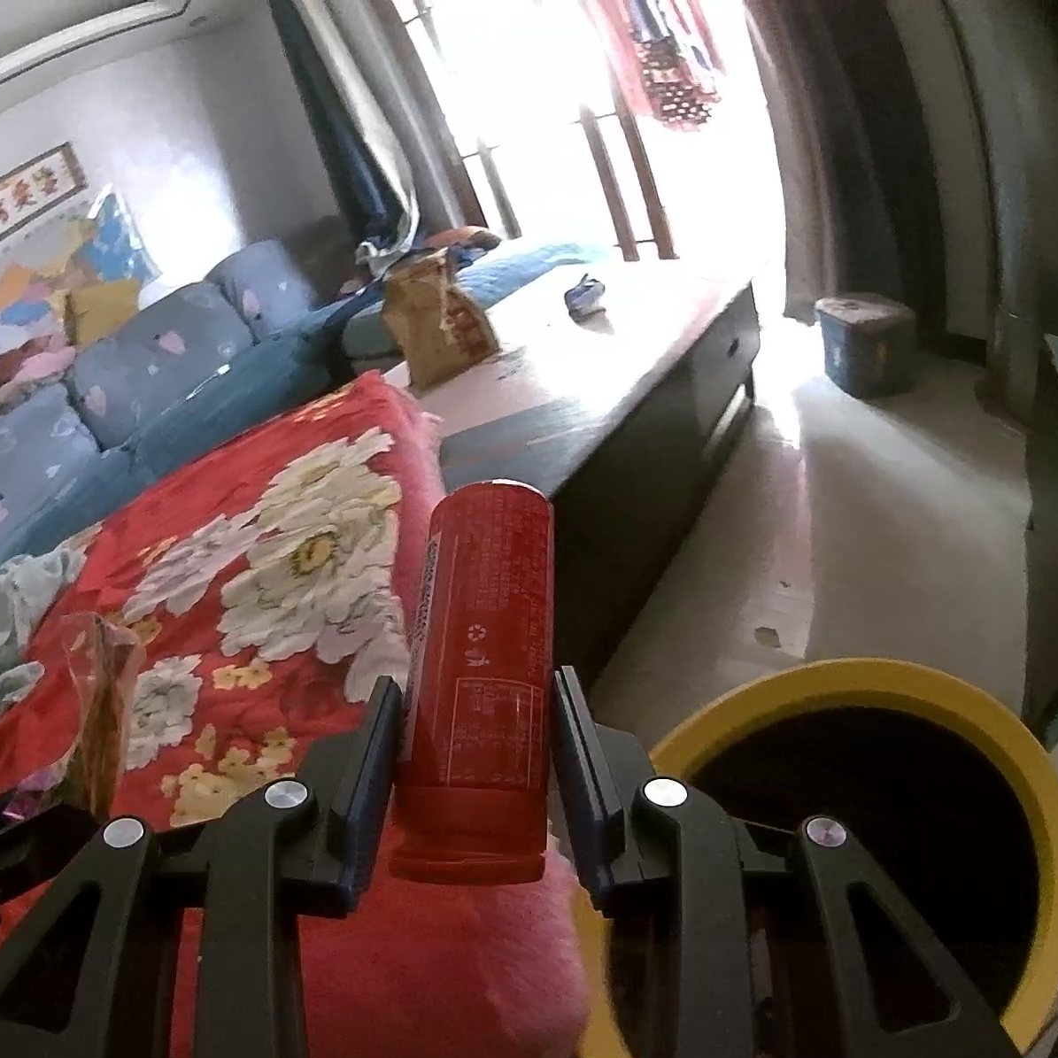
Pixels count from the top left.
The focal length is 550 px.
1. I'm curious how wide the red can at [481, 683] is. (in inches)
It's about 1.1 inches across.
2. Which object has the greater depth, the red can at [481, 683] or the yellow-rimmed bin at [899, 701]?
I'd go with the yellow-rimmed bin.
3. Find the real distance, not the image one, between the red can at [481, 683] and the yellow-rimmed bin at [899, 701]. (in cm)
Straight line: 26.2 centimetres.
